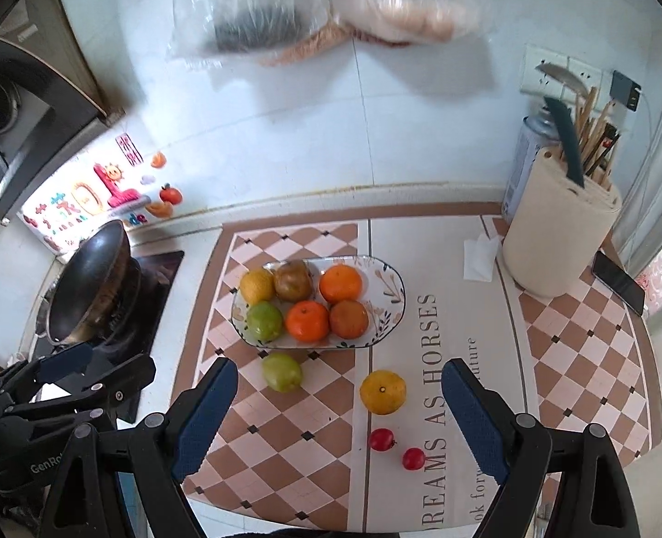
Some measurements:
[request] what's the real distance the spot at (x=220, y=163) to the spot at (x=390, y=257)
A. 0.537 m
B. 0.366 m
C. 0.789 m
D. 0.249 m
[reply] B
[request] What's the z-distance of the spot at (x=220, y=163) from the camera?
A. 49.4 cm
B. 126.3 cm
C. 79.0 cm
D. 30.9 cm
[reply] A
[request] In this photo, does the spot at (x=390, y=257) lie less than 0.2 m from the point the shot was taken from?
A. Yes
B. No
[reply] B
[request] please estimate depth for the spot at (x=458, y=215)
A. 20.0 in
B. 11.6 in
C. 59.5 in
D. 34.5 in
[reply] A
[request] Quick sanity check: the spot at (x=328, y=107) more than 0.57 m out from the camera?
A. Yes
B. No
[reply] B
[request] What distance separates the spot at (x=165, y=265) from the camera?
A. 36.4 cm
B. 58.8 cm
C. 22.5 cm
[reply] B
